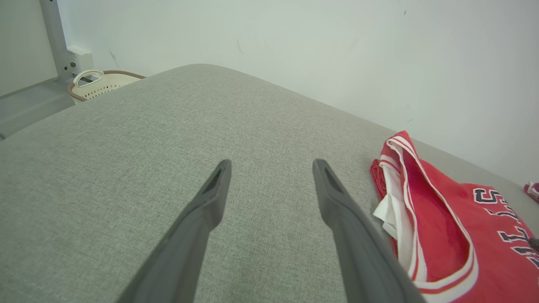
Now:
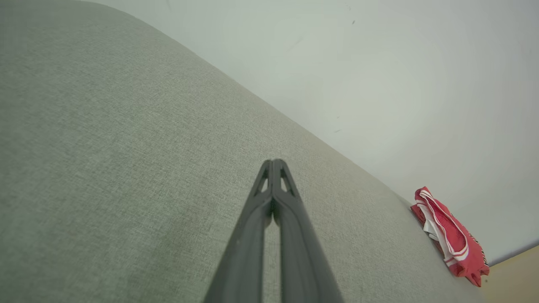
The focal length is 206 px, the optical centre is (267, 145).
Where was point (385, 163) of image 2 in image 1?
[478, 144]
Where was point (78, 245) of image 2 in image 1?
[255, 213]
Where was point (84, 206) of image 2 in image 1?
[251, 191]
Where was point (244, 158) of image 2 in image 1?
[336, 153]
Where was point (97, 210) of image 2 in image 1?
[258, 193]
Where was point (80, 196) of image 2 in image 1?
[247, 185]
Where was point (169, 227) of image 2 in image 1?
[301, 202]
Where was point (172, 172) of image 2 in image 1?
[292, 167]
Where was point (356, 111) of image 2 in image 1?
[430, 96]
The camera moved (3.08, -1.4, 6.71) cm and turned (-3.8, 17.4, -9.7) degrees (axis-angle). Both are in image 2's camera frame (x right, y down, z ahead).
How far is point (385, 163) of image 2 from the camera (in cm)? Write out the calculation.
In image 1: (478, 144)
Lens distortion: too large to triangulate
Depth: about 69.1 cm
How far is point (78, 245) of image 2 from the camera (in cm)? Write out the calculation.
In image 1: (255, 213)
Lens distortion: too large to triangulate
Depth: about 11.0 cm
